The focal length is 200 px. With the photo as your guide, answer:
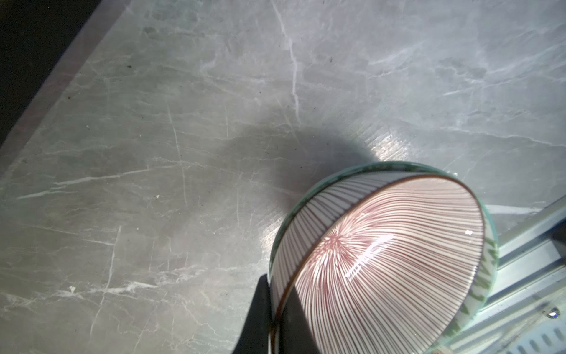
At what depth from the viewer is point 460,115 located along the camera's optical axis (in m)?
0.138

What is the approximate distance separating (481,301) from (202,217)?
18.8 cm

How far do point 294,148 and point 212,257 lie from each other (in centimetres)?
11.6

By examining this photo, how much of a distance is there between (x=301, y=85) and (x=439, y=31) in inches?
3.63

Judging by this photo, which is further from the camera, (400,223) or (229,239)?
(229,239)

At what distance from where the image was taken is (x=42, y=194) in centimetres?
17.0

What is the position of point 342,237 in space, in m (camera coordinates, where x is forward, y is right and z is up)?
(0.133, 0.045, -0.040)

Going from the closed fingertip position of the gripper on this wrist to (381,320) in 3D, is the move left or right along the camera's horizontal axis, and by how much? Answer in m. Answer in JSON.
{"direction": "right", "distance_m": 0.067}

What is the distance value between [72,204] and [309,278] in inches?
8.09

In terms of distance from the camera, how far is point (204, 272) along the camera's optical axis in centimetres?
18.2

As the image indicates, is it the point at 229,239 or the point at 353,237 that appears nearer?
the point at 353,237

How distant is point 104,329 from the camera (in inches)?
8.13

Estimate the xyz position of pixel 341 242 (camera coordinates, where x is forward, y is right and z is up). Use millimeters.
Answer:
(134, 45, -44)

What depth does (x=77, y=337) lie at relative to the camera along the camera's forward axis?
211mm

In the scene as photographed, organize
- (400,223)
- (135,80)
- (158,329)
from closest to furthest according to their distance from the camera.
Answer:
(400,223) → (135,80) → (158,329)

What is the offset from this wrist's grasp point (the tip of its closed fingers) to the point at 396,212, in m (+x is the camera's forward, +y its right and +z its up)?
(0.024, 0.073, 0.029)

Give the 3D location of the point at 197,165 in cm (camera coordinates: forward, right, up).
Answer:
(15.7, -6.2, 0.6)

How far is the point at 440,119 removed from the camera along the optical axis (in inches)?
5.50

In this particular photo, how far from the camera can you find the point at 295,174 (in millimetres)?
155

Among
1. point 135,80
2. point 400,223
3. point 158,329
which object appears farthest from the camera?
point 158,329

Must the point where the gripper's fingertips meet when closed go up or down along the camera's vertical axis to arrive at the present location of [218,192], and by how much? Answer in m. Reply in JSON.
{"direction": "up", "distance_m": 0.036}

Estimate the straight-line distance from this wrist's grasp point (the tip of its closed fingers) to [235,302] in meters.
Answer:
0.121

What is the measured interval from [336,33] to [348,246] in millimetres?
133

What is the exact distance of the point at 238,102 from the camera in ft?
0.470

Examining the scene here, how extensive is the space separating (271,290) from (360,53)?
142 mm

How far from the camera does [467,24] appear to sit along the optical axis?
125mm
